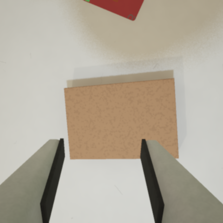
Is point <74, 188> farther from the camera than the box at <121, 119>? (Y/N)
Y
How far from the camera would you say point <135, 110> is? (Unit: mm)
281
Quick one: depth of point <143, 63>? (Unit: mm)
302
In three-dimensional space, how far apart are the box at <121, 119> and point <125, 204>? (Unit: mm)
122
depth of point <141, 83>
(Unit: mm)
277
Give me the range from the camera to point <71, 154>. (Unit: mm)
303
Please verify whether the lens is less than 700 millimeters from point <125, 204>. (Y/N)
Y
